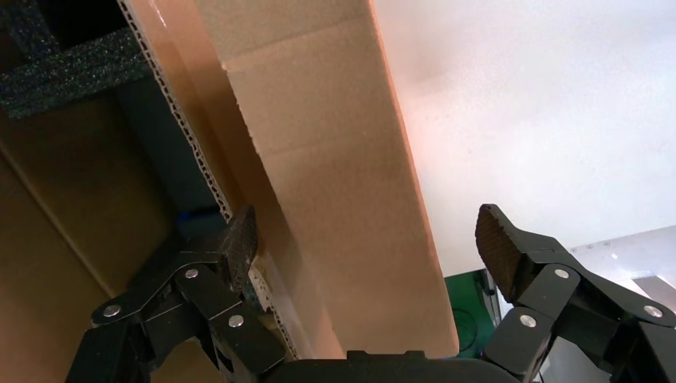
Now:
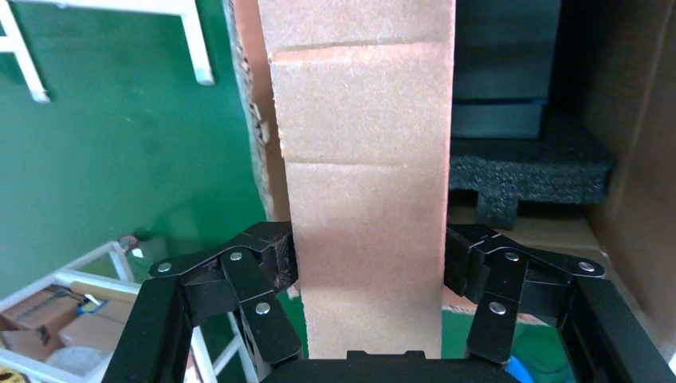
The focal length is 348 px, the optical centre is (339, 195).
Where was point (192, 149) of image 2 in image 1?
hidden
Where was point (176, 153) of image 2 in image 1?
hidden
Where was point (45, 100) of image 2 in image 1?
out of view
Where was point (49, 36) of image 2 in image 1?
out of view
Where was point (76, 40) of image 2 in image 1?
out of view
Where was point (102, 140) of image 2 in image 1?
out of view
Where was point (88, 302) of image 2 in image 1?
out of view
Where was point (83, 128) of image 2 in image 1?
out of view
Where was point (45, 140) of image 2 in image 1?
out of view
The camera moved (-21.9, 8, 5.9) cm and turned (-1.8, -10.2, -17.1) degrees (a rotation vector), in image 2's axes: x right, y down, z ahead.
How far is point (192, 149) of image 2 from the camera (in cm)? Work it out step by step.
Match in image 1: hidden, so can't triangulate
Estimated depth: about 134.1 cm
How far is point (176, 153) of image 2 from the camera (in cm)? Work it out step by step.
Match in image 1: hidden, so can't triangulate
Estimated depth: about 138.1 cm
